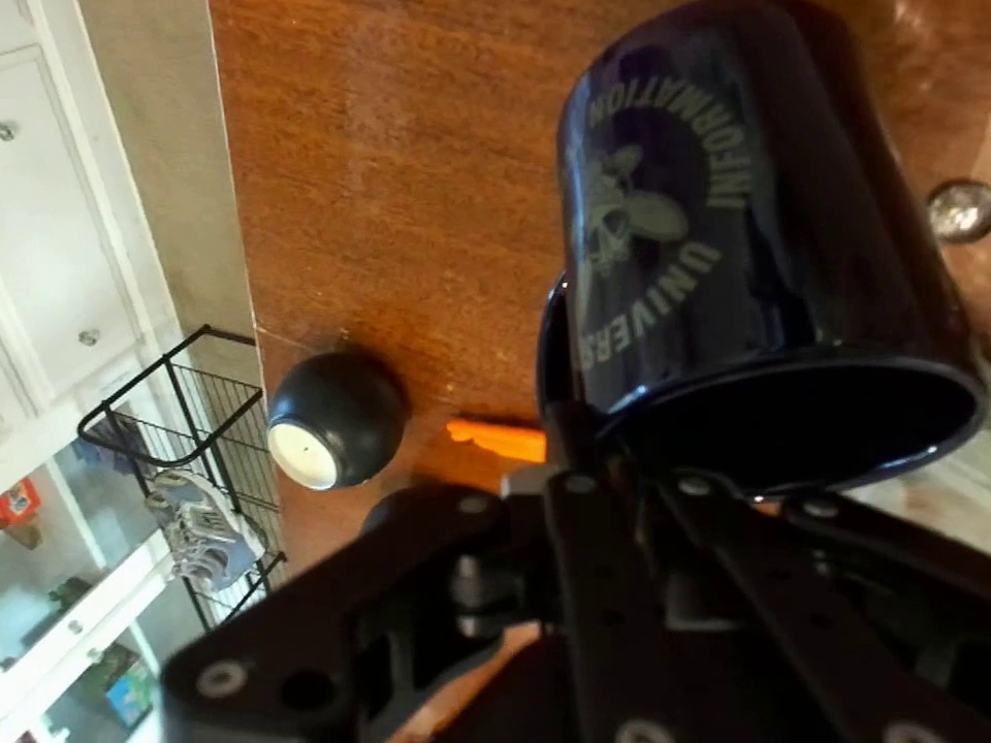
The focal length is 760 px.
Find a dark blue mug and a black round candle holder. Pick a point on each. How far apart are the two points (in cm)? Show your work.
Dark blue mug: at (744, 207), depth ≈ 14.2 cm
Black round candle holder: at (337, 419), depth ≈ 35.5 cm
Difference in the image plane ≈ 12.1 cm
Depth difference = 35.5 - 14.2 = 21.3 cm
Straight-line distance = √(difference in the image plane² + depth difference²) = √(12.1² + 21.3²) = 24.5 cm
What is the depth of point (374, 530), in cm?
11.0
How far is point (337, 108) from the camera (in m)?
0.310
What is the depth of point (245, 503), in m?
1.775
